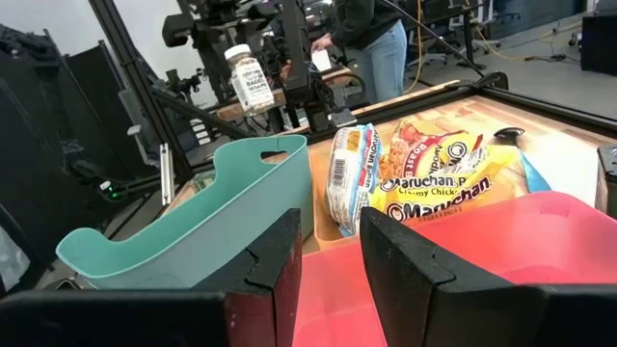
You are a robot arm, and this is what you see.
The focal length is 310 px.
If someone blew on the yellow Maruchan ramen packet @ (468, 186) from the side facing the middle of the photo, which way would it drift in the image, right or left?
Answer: right
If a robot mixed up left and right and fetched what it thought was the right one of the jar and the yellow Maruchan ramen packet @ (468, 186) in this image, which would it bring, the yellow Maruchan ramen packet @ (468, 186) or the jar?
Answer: the jar
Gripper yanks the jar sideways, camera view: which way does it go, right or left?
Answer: right
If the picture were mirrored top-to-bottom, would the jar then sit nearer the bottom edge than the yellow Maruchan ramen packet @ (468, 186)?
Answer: yes
